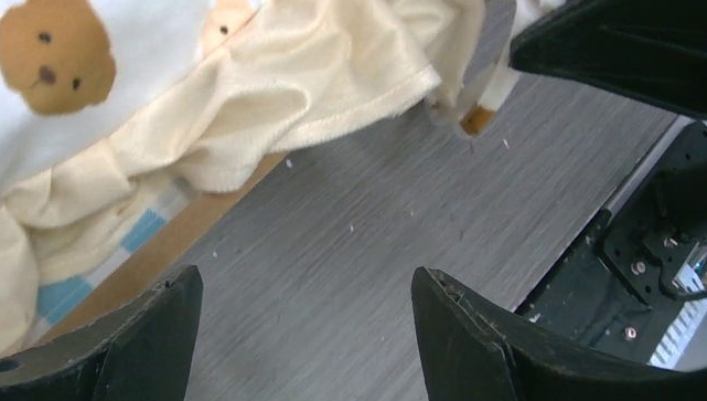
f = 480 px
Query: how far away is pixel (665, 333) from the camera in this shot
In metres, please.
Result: Approximately 0.410 metres.
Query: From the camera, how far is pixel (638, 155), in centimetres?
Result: About 45.9 centimetres from the camera.
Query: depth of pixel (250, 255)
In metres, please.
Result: It's about 0.305 metres away.
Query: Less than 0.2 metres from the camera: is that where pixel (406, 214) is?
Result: no
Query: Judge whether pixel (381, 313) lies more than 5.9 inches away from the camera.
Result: yes
